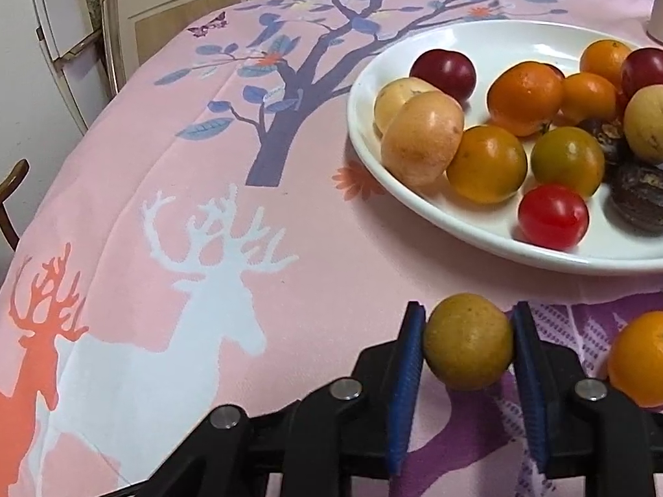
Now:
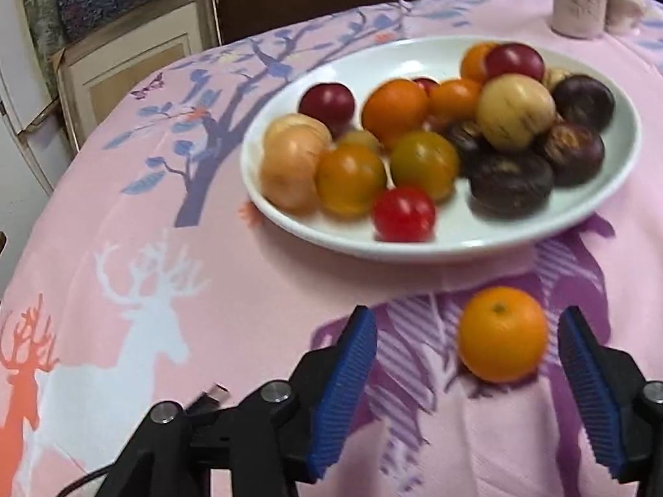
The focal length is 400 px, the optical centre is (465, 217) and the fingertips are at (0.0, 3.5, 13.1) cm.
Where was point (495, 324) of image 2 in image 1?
[658, 351]
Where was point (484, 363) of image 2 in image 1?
[642, 391]
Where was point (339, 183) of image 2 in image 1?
[483, 168]
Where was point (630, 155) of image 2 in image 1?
out of view
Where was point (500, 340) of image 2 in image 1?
[661, 368]
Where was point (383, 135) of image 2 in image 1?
[514, 120]
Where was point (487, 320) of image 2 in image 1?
[652, 345]
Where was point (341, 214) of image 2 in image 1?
[472, 202]
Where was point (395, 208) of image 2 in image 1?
[548, 207]
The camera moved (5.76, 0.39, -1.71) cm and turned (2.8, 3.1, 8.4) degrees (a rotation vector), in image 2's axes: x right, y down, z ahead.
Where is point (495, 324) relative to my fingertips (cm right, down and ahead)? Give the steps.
In image 1: (658, 351)
Lens distortion: too large to triangulate
Depth ≈ 13.8 cm
Right of the camera = (x - centre x) · depth / focal length = (495 - 465) · 13.8 / 400 = 1.0 cm
Down from the camera = (y - centre y) · depth / focal length = (324 - 217) · 13.8 / 400 = 3.7 cm
Offset = (right, down, depth) - fingertips = (1.0, 3.7, 13.8) - (0.0, 3.5, 13.1) = (1.0, 0.2, 0.7) cm
Would closing now pinch that exact spot? maybe
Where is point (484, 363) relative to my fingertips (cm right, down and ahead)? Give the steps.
In image 1: (642, 391)
Lens distortion: too large to triangulate
Depth ≈ 13.9 cm
Right of the camera ≈ 0.7 cm
Down from the camera ≈ 5.4 cm
Offset = (right, down, depth) - fingertips = (0.7, 5.4, 13.9) - (0.0, 3.5, 13.1) = (0.7, 1.9, 0.8) cm
Would closing now pinch that exact spot? no
